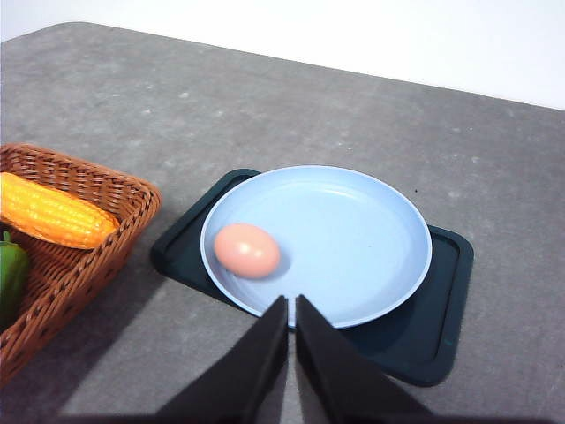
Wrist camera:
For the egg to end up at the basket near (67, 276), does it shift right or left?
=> left
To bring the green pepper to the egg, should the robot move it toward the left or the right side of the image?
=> right
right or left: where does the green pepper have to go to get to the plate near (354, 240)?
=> right
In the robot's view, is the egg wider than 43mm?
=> Yes
